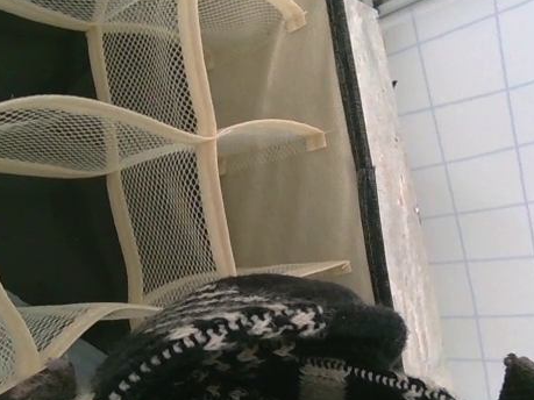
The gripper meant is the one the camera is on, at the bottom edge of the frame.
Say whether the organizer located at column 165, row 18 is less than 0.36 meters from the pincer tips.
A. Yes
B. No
A
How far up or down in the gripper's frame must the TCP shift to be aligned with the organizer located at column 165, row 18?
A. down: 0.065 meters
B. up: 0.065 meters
B
